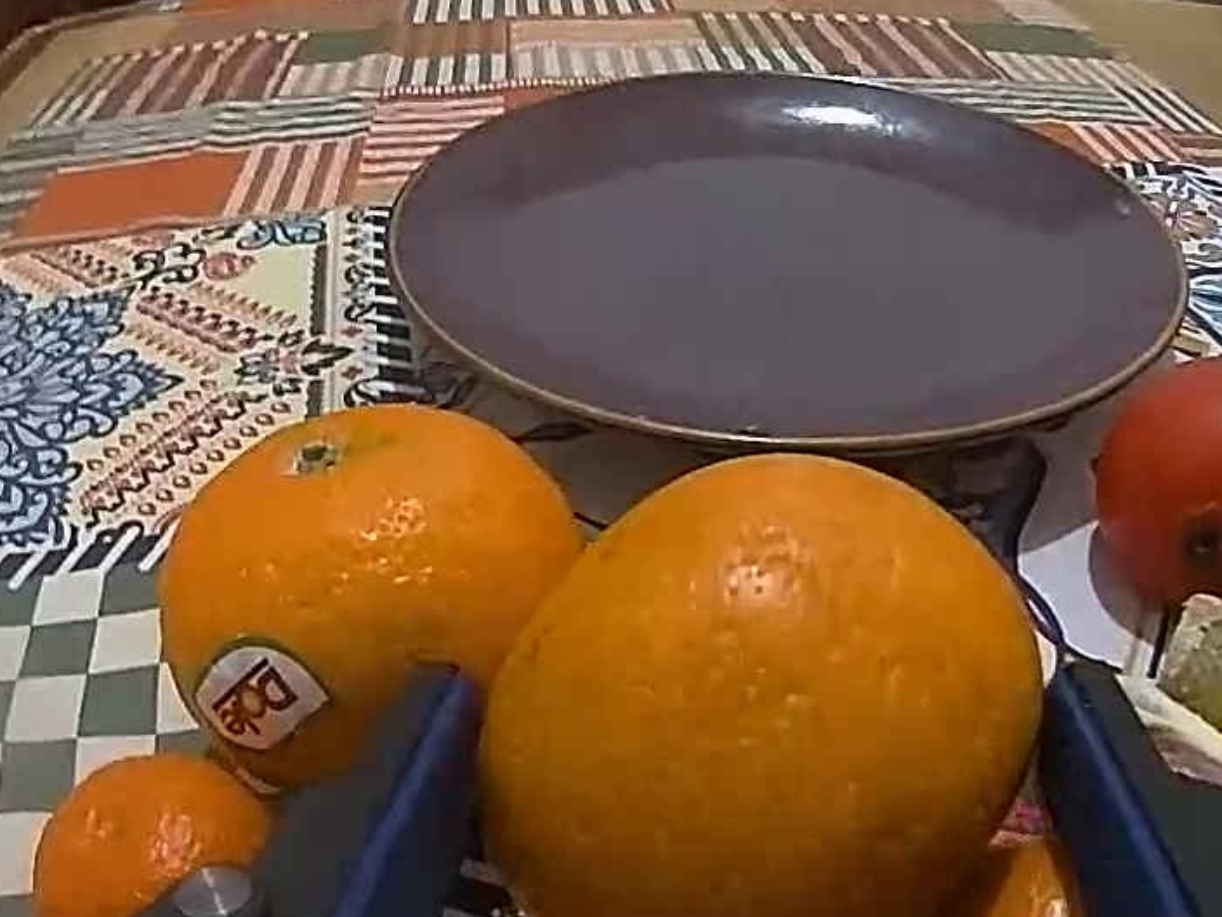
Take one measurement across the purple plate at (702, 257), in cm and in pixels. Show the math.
Actual size ≈ 18.7 cm
Edges: (390, 247), (1185, 277)
Size in pixels = √((1185 − 390)² + (277 − 247)²) = 796 px
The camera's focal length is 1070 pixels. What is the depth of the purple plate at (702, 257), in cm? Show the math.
Depth = focal length × actual size ÷ size in pixels = 1070 × 18.7 ÷ 796 = 25.1 cm
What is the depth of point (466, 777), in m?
0.100
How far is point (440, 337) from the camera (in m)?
0.204
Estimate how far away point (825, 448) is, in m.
0.182
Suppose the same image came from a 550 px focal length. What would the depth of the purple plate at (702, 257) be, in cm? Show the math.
Depth = focal length × actual size ÷ size in pixels = 550 × 18.7 ÷ 796 = 12.9 cm
